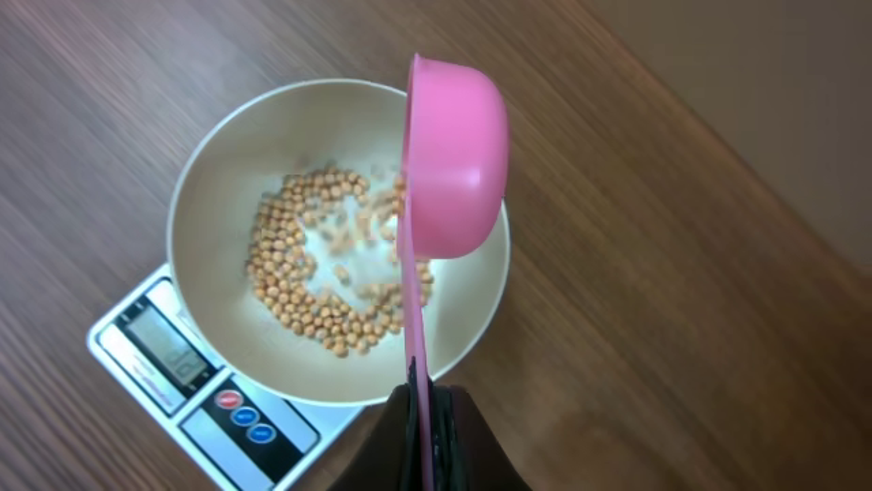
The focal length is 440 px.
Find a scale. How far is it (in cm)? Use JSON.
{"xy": [252, 435], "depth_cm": 26.5}
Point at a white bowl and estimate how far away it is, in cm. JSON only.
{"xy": [322, 120], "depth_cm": 25.5}
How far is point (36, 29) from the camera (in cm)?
31.2
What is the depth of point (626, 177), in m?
0.38
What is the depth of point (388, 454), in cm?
6.3
